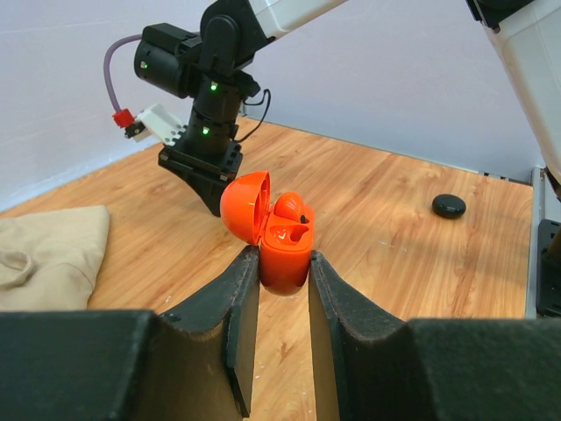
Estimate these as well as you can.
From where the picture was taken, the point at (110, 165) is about 0.664 m away.
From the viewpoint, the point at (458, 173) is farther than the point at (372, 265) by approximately 0.207 m.
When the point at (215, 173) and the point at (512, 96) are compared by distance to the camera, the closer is the point at (215, 173).
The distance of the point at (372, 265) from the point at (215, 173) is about 0.236 m.
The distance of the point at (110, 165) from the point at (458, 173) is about 0.673 m.
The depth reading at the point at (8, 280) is 0.340 m.
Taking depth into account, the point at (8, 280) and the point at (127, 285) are 0.114 m apart.
